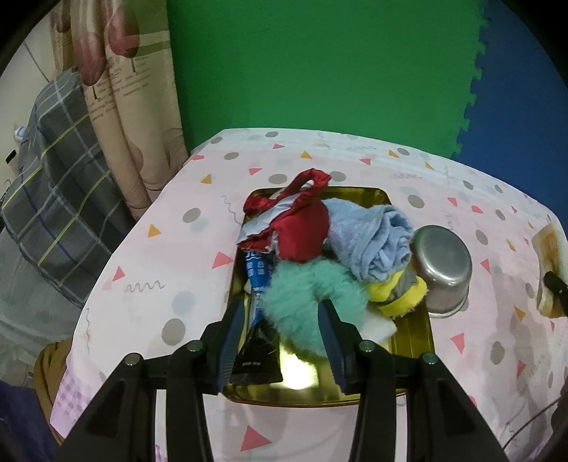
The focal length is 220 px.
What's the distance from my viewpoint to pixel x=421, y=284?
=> 14.9 cm.
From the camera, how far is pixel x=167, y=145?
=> 48.2 cm.
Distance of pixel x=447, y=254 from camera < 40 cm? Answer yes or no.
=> Yes.
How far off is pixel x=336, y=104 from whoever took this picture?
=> 41.6 cm.
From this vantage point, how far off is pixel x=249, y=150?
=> 42.8 cm.
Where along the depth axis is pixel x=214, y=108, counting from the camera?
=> 50.3 cm.
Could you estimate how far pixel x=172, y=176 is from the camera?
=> 50.1 cm.
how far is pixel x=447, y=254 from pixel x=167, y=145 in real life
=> 63.0 cm.
